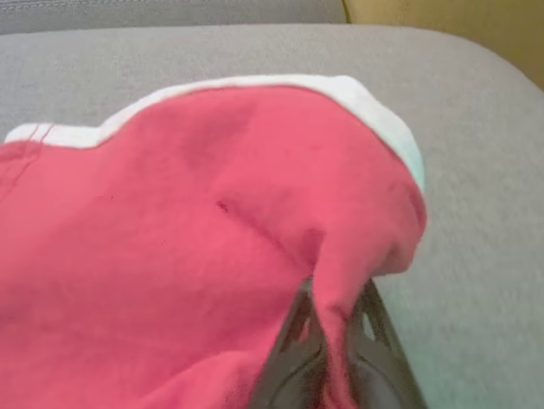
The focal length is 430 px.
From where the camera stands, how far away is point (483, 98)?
291mm

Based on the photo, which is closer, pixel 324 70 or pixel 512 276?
pixel 512 276

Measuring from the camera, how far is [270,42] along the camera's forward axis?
31.9 cm

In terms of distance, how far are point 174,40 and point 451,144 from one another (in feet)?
0.652

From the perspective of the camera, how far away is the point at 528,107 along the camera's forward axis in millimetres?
296

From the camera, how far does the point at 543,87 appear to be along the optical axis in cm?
51.4

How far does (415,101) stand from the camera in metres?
0.272

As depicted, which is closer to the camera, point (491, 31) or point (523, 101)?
point (523, 101)

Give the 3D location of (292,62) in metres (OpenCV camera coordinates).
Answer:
(0.015, -0.093, 0.294)

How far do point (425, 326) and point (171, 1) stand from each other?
1.355 ft

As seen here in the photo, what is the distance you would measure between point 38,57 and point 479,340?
29.6 cm

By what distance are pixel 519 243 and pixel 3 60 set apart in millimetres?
313

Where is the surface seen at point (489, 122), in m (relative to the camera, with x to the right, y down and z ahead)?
(0.142, -0.054, 0.267)

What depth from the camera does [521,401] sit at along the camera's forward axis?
0.142 metres

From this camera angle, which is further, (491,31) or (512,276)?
(491,31)

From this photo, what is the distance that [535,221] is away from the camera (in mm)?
206

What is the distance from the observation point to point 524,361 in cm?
15.3

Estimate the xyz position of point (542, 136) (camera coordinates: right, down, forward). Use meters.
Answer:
(0.182, -0.047, 0.270)

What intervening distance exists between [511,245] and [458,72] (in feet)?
0.565

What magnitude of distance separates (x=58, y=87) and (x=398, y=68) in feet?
0.704

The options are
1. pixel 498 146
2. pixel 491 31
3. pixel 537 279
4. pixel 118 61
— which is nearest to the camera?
pixel 537 279

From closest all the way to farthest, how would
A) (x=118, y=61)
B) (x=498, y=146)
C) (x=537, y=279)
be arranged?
(x=537, y=279), (x=498, y=146), (x=118, y=61)

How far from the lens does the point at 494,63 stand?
1.125ft
